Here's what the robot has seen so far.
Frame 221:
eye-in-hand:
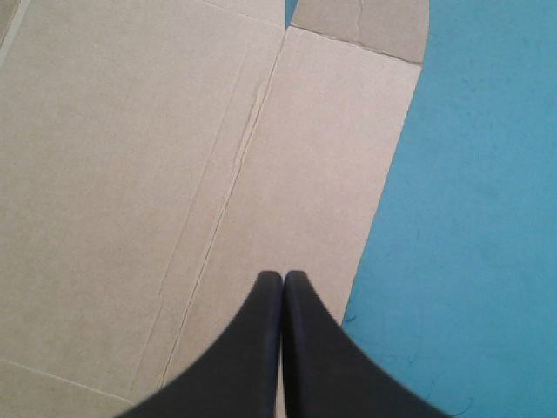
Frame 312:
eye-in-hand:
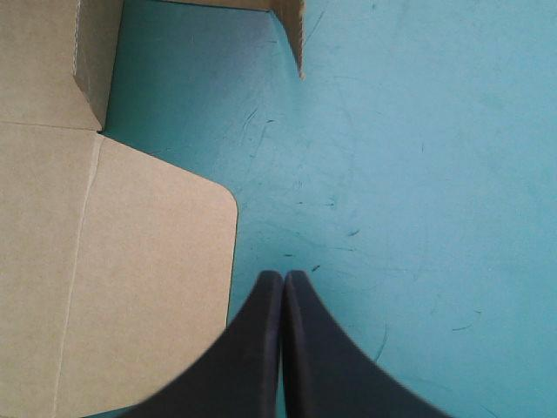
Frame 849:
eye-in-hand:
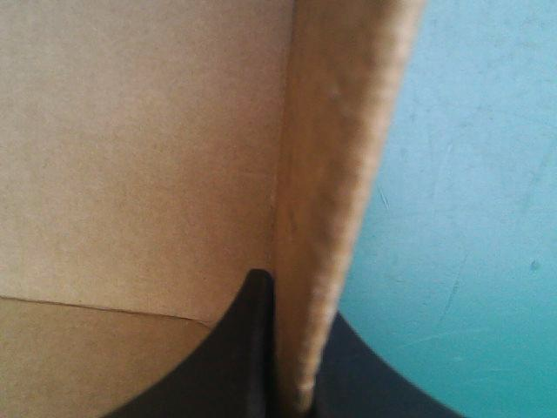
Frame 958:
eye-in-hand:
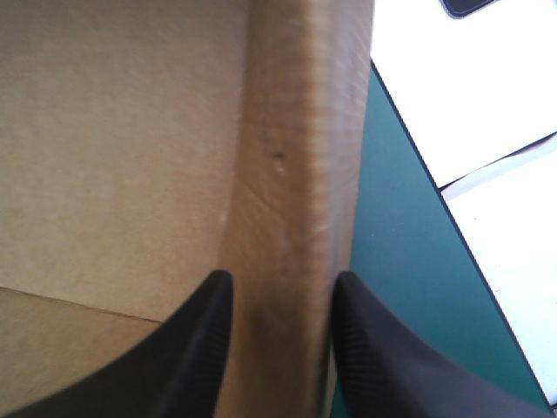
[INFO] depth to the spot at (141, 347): 8.0 centimeters.
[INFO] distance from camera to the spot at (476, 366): 26.7 centimeters.
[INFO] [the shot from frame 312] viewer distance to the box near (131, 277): 26.5 centimeters.
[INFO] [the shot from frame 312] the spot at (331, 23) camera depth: 29.4 centimeters.
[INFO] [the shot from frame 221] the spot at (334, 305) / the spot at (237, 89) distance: 16.0 centimeters.
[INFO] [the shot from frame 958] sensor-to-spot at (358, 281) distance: 11.1 centimeters.
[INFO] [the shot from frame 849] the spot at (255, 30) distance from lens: 16.0 centimeters.
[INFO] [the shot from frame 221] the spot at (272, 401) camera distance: 6.3 centimeters.
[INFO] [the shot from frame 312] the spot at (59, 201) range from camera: 27.3 centimeters.
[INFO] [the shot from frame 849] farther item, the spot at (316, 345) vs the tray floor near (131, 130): The tray floor near (131, 130).
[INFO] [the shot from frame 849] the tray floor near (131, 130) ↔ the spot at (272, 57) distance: 6.2 centimeters.
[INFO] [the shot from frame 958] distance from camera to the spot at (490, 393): 6.7 centimeters.
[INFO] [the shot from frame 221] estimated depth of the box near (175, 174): 29.2 centimeters.
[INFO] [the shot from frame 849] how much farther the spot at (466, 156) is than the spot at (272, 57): 2.9 centimeters.
